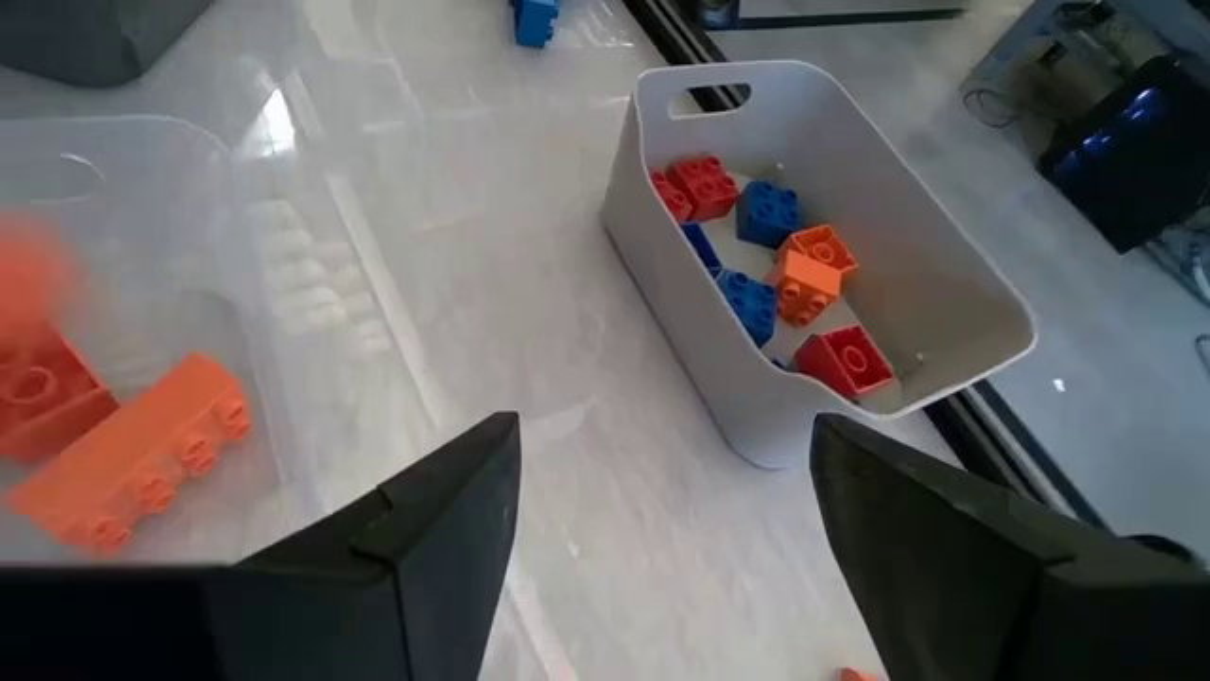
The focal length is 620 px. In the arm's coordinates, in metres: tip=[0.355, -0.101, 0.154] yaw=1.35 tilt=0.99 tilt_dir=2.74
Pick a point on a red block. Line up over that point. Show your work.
Red block: pixel (838, 356)
Where the gripper would land: (525, 614)
Offset right in the image ~ 0.131 m
Offset up in the image ~ 0.110 m
Image right, in the arm's axes = (cos(yaw), sin(yaw)) = (cos(1.35), sin(1.35)) = (0.219, 0.976)
Image up, in the arm's axes = (-sin(yaw), cos(yaw)) = (-0.976, 0.219)
Move = offset right * image right + offset up * image up = 0.131 * (0.219, 0.976) + 0.110 * (-0.976, 0.219) = (-0.079, 0.152) m
New position = tip + move = (0.355, -0.101) + (-0.079, 0.152) = (0.276, 0.051) m
Distance to move = sqrt((-0.079)**2 + 0.152**2) = 0.171 m
Lined up before the move (within 0.02 m)? 0.171 >= 0.02, so no
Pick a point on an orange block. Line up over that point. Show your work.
Orange block: pixel (110, 481)
Where the gripper would land: (525, 614)
Offset right in the image ~ -0.133 m
Offset up in the image ~ 0.020 m
Image right, in the arm's axes = (cos(yaw), sin(yaw)) = (cos(1.35), sin(1.35)) = (0.219, 0.976)
Image up, in the arm's axes = (-sin(yaw), cos(yaw)) = (-0.976, 0.219)
Move = offset right * image right + offset up * image up = -0.133 * (0.219, 0.976) + 0.020 * (-0.976, 0.219) = (-0.049, -0.125) m
New position = tip + move = (0.355, -0.101) + (-0.049, -0.125) = (0.306, -0.226) m
Distance to move = sqrt((-0.049)**2 + (-0.125)**2) = 0.134 m
Lined up before the move (within 0.02 m)? 0.134 >= 0.02, so no
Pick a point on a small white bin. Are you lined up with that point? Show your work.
Small white bin: pixel (934, 303)
Where the gripper would land: (525, 614)
Offset right in the image ~ 0.197 m
Offset up in the image ~ 0.153 m
Image right, in the arm's axes = (cos(yaw), sin(yaw)) = (cos(1.35), sin(1.35)) = (0.219, 0.976)
Image up, in the arm's axes = (-sin(yaw), cos(yaw)) = (-0.976, 0.219)
Move = offset right * image right + offset up * image up = 0.197 * (0.219, 0.976) + 0.153 * (-0.976, 0.219) = (-0.106, 0.226) m
New position = tip + move = (0.355, -0.101) + (-0.106, 0.226) = (0.249, 0.125) m
Distance to move = sqrt((-0.106)**2 + 0.226**2) = 0.250 m
Lined up (within 0.02 m)? 0.250 >= 0.02, so no
